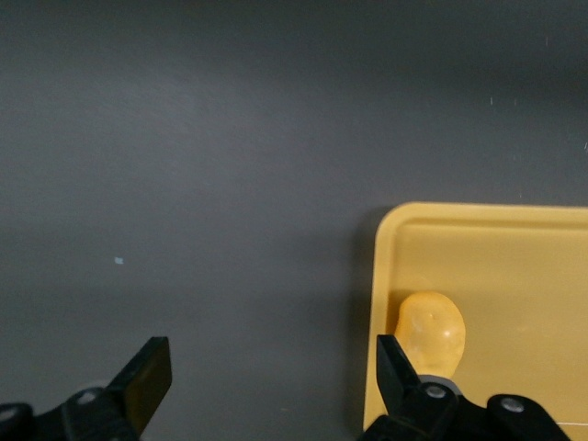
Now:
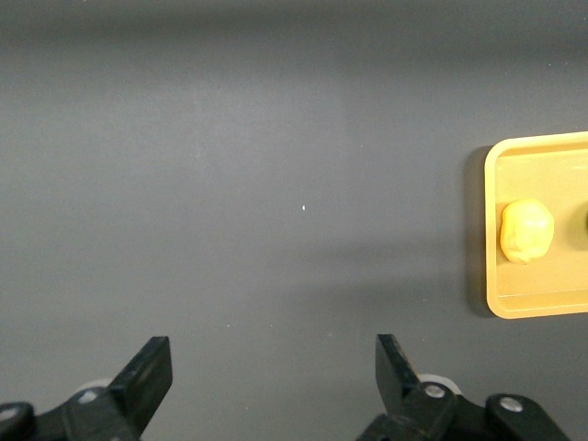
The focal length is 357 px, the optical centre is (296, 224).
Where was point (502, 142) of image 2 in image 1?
[405, 206]
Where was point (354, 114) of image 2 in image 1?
[199, 131]
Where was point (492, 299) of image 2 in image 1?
hidden
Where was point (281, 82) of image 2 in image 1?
[96, 71]
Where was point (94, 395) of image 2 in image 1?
on the gripper
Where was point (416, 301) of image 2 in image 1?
[269, 407]
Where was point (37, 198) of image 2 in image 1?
out of view
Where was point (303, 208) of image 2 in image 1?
[117, 257]
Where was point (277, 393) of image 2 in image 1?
out of view
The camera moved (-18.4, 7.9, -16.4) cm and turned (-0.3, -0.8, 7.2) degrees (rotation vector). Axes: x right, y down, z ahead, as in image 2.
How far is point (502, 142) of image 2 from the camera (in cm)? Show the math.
Same point in image 1: (405, 206)
Lens distortion: small
Without the rotation = (405, 206) rotated by (0.3, 0.8, -7.2) degrees = (407, 190)
Shift in x = 407 − 502 = -95 px
Pixels from centre = 407 − 296 = 111 px
Depth = (focal length × move right − pixels from centre × move ahead) ÷ shift = (357 × (-18.4) − 111 × (-16.4)) ÷ (-95) = (-6568.8 − (-1820.4)) ÷ (-95) = -4748.4 ÷ (-95) = 50.0 cm
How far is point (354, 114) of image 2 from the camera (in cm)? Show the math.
Same point in image 1: (199, 131)
Lens distortion: small
Without the rotation = (199, 131) rotated by (0.3, 0.8, -7.2) degrees = (193, 142)
Shift in x = 193 − 354 = -161 px
Pixels from centre = 193 − 296 = -103 px
Depth = (focal length × move right − pixels from centre × move ahead) ÷ shift = (357 × (-18.4) − (-103) × (-16.4)) ÷ (-161) = (-6568.8 − 1689.2) ÷ (-161) = -8258 ÷ (-161) = 51.3 cm
